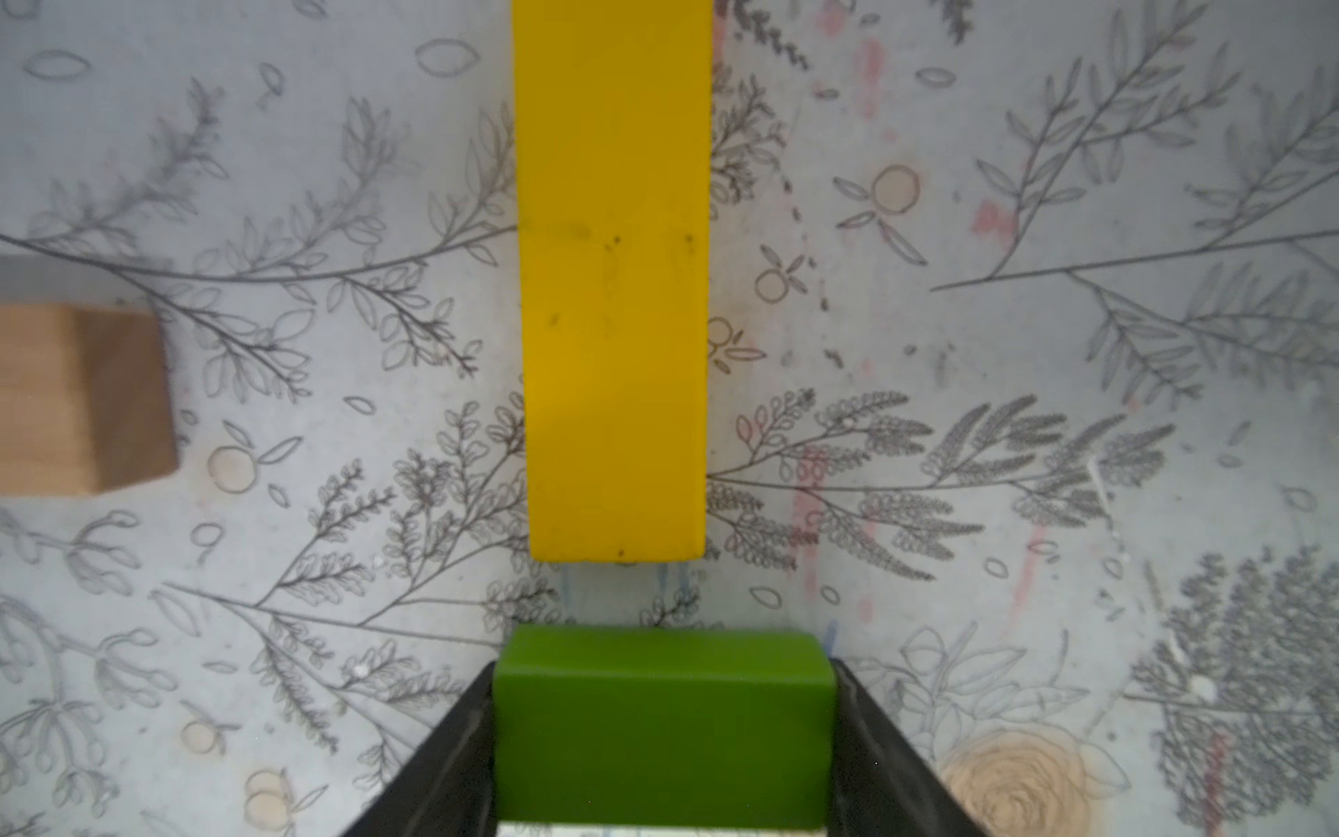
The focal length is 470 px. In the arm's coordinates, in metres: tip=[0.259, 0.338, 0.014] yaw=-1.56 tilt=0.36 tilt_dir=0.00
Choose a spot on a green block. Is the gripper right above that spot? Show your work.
Green block: pixel (664, 732)
Going straight down, the gripper lands at: (665, 686)
Gap right in the image ≈ 0.000 m
Gap up in the image ≈ 0.001 m
Image right, in the arm's axes = (cos(yaw), sin(yaw)) = (cos(-1.56), sin(-1.56)) = (0.011, -1.000)
Image up, in the arm's axes = (-sin(yaw), cos(yaw)) = (1.000, 0.011)
Move = gap right · image right + gap up · image up = 0.000 · (0.011, -1.000) + 0.001 · (1.000, 0.011) = (0.001, 0.000) m
New position = tip + move = (0.259, 0.338) + (0.001, 0.000) = (0.260, 0.338) m
Length of the move = √(0.001² + 0.000²) = 0.001 m
Lined up (within 0.02 m)? 0.001 < 0.02, so yes
